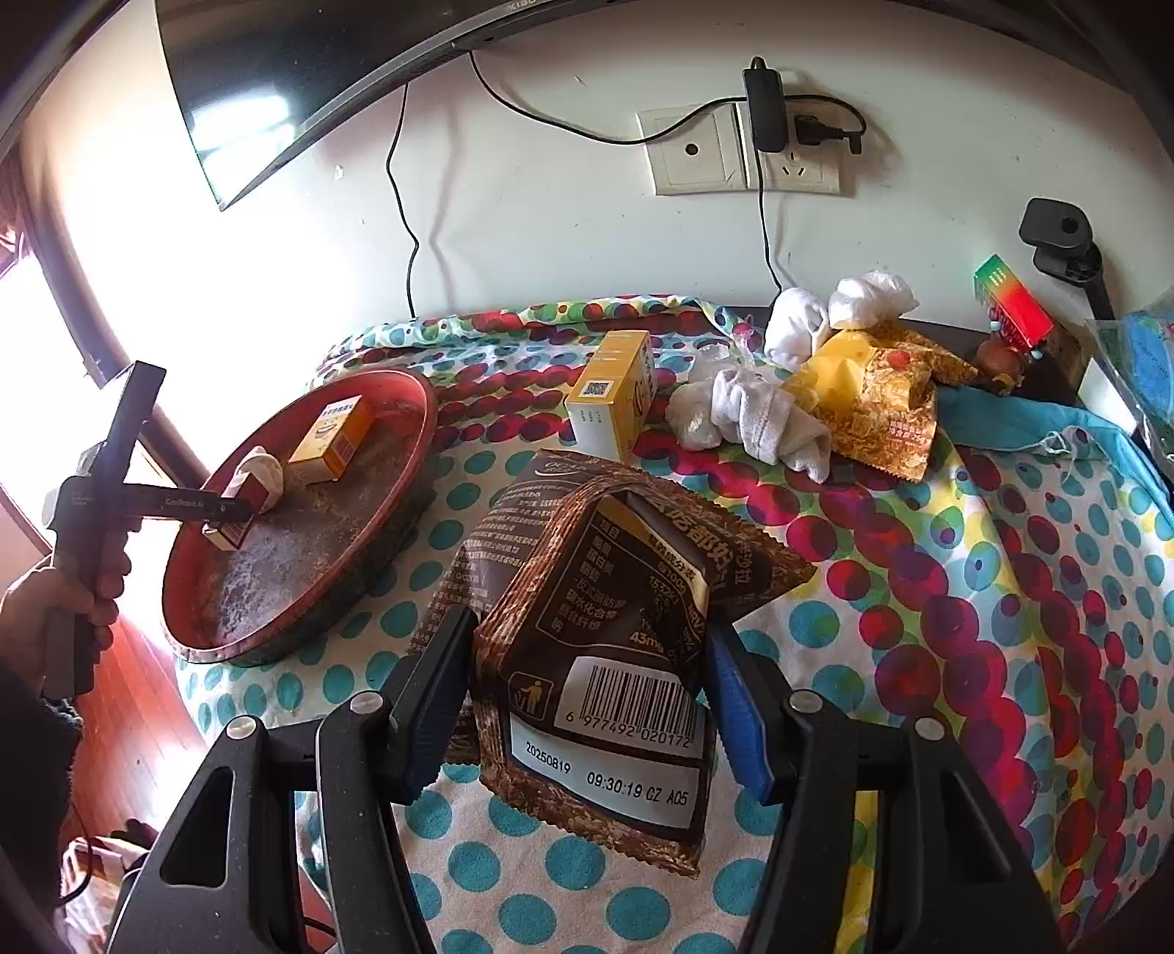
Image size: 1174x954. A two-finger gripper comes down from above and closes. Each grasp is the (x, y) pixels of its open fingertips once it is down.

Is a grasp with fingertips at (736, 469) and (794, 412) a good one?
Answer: Yes

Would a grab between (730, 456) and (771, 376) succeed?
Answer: Yes

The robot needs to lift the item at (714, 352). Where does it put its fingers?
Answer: [[720, 450], [773, 378]]

